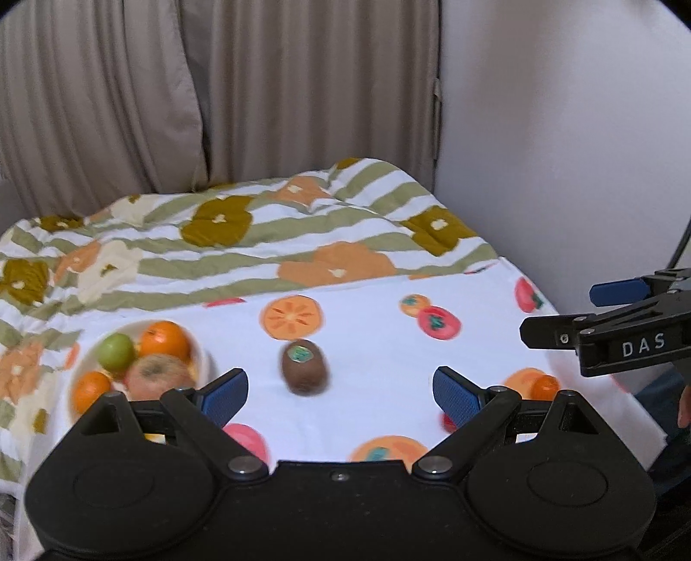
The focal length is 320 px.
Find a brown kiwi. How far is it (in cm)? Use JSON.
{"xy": [305, 367], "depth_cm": 32.3}
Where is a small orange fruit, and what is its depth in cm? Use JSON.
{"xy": [545, 386], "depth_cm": 30.0}
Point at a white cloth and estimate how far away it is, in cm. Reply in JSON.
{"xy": [380, 345], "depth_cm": 39.2}
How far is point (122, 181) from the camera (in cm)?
112.2
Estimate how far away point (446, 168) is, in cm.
133.6
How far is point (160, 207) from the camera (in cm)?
107.6
